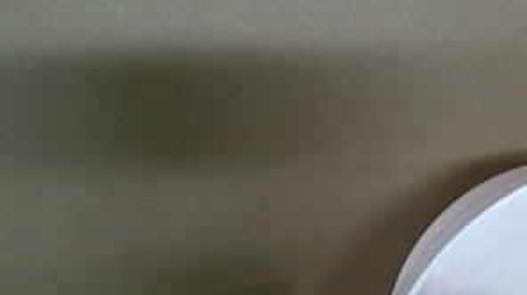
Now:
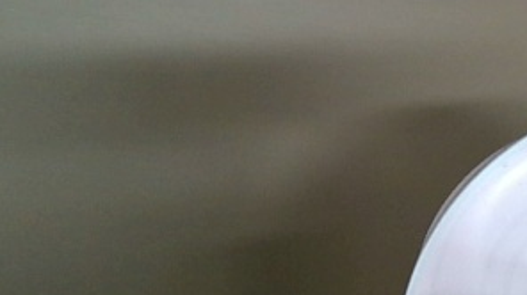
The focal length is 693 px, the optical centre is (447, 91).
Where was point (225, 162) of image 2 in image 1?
out of view
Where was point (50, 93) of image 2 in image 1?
out of view
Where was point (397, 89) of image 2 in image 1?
out of view
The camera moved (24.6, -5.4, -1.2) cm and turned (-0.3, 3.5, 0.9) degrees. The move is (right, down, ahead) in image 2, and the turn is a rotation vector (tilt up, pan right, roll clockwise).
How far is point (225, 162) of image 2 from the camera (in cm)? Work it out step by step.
Same point in image 1: out of view, so can't triangulate
Depth by eye ≈ 25.3 cm
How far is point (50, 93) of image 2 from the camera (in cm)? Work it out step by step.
Same point in image 1: out of view, so can't triangulate
Depth by eye ≈ 23.3 cm
